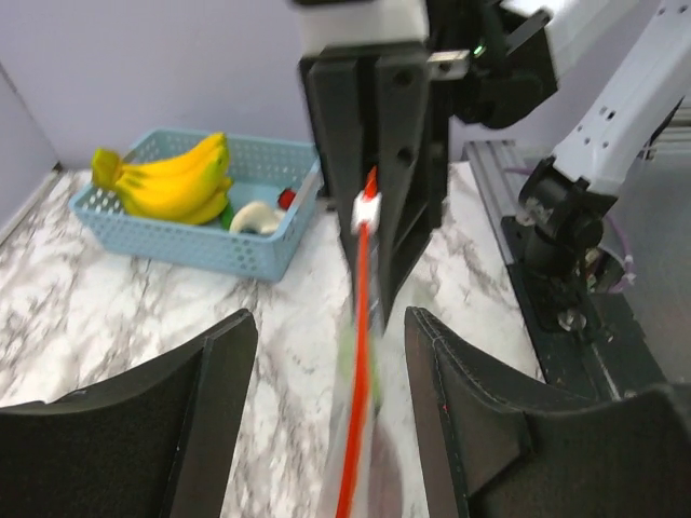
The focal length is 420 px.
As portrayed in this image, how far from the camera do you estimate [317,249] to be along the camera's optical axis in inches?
23.09

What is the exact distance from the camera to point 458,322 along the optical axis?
0.50m

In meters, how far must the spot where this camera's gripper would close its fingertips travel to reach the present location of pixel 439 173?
0.12

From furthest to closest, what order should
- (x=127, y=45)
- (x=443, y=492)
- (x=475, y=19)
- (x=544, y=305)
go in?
1. (x=127, y=45)
2. (x=544, y=305)
3. (x=475, y=19)
4. (x=443, y=492)

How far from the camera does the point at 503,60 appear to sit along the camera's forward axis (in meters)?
0.27

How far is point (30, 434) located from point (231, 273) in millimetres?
523

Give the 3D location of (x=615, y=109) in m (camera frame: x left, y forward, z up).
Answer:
(-0.250, 0.393, 0.146)

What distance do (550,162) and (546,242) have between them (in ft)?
0.31

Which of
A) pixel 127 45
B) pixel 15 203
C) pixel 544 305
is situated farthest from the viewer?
pixel 15 203

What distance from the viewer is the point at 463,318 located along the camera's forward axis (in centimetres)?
50.1

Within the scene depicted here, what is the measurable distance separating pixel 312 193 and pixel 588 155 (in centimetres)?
33.6

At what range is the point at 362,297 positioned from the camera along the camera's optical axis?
0.18 metres

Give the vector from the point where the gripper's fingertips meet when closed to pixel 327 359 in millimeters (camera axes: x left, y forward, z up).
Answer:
(17, 317, -86)

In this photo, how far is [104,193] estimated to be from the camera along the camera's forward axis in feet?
1.89

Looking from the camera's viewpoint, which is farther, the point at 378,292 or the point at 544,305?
the point at 544,305

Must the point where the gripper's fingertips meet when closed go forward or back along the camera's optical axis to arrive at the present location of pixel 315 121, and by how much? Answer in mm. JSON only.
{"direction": "forward", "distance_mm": 49}

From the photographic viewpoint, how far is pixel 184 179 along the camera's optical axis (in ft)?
1.89

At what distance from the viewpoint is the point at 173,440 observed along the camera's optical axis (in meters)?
0.08

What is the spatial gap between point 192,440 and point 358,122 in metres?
0.15

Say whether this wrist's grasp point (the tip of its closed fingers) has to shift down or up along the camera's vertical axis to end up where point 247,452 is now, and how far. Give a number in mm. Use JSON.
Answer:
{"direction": "down", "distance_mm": 160}

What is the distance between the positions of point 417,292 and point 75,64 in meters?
0.63

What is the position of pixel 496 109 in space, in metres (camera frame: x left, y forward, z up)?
(-0.100, 0.286, 0.106)

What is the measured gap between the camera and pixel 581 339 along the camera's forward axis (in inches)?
18.28

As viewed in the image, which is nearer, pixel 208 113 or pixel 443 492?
pixel 443 492

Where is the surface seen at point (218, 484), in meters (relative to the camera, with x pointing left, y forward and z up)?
(0.032, 0.104, -0.054)

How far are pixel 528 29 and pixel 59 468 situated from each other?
0.32 metres

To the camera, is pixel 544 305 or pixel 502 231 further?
pixel 502 231
